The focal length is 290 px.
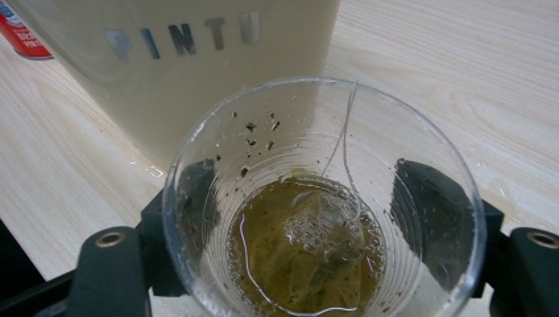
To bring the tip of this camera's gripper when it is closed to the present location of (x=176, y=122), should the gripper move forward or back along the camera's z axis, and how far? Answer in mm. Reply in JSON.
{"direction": "forward", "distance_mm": 21}

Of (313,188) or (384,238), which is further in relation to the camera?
(313,188)

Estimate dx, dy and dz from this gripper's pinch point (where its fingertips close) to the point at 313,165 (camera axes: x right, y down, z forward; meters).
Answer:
(0.009, -0.003, 0.035)

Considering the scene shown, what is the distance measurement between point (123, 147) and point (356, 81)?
17.5 centimetres

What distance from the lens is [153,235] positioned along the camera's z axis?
0.069 m

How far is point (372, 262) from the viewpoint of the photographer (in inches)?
4.86

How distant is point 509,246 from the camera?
6.4 cm

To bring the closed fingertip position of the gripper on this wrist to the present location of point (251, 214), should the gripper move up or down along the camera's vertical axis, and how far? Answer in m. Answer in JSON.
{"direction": "down", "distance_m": 0.021}

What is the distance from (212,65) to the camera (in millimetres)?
113

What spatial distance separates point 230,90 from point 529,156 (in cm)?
19.6

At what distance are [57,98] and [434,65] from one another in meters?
0.297

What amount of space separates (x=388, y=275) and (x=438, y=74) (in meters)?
0.182

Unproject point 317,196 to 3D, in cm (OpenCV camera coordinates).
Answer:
(2.0, 2.0, 14.9)

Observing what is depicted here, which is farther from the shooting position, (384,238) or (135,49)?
(384,238)

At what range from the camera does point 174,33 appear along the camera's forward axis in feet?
0.318

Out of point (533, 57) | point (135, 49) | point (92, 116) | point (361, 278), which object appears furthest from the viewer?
point (533, 57)

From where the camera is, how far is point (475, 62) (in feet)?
0.773

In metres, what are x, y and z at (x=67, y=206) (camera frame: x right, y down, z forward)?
(-0.121, 0.028, 0.163)

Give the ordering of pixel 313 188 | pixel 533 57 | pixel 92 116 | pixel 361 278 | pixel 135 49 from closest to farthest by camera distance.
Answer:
pixel 135 49 → pixel 361 278 → pixel 313 188 → pixel 92 116 → pixel 533 57

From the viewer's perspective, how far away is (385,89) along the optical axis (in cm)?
21.9

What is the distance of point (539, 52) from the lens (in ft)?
0.797

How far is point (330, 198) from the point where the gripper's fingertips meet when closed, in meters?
0.042

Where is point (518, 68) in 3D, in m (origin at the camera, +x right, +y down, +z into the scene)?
(0.195, -0.073, 0.231)

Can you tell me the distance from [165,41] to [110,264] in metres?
0.075

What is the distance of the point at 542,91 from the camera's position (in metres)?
0.216

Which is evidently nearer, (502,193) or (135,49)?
(135,49)

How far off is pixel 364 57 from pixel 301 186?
0.147 m
